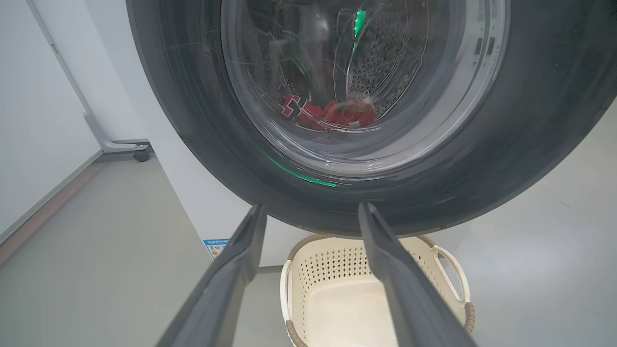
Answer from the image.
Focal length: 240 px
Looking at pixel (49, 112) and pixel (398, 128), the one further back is pixel (49, 112).
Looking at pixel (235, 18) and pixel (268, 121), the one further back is pixel (268, 121).
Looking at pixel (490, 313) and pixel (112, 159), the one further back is pixel (112, 159).
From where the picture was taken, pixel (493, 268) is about 57.7 cm away.
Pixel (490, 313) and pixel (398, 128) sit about 46.0 cm from each other.
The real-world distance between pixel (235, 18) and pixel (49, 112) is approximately 86.3 cm.
